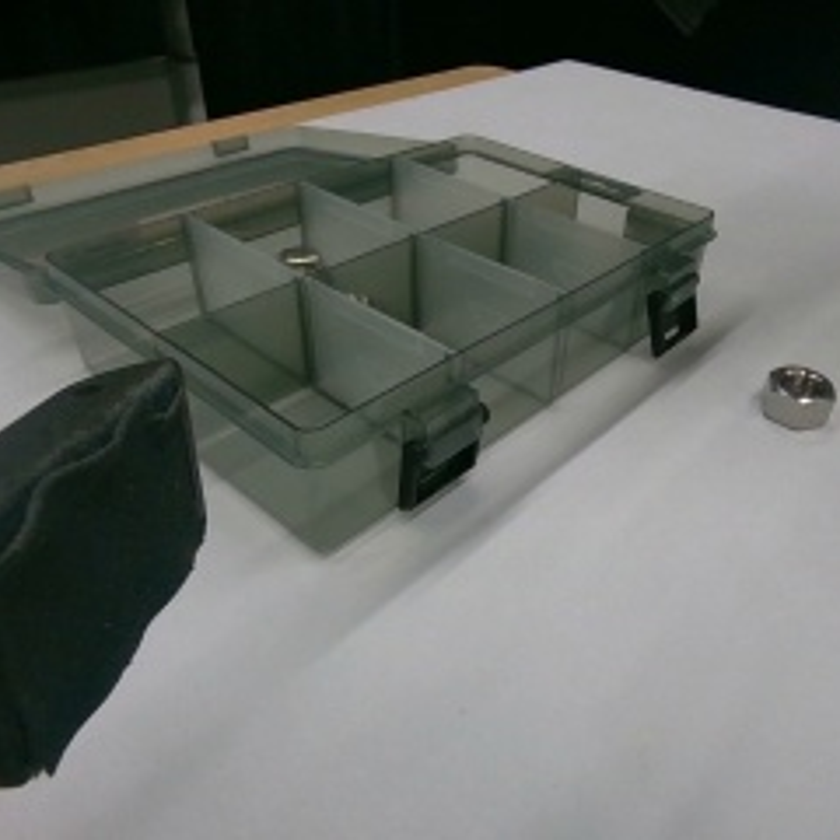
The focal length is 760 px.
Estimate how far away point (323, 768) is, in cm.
14.9
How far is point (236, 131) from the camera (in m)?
0.511
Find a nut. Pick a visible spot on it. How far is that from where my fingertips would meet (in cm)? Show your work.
Where the fingertips would meet: at (544, 387), depth ≈ 10.8 cm
Nut: at (796, 397), depth ≈ 25.0 cm
Ahead = object depth − fingertip depth = 25.0 − 10.8 = 14.2 cm
Right of the fingertips ≈ 8.9 cm
Down from the fingertips ≈ -0.3 cm
Distance = √(ahead² + right² + down²) = √(14.2² + 8.9² + (-0.3)²) = 16.8 cm
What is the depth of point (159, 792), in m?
0.143
